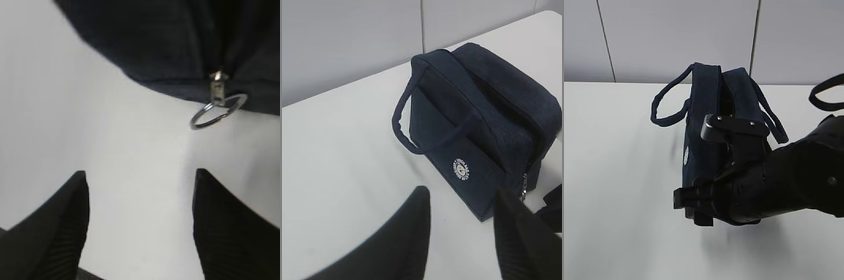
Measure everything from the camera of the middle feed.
Euclidean distance to the large dark lunch bag @ x=486, y=125 from fingertips: 8.6 inches.
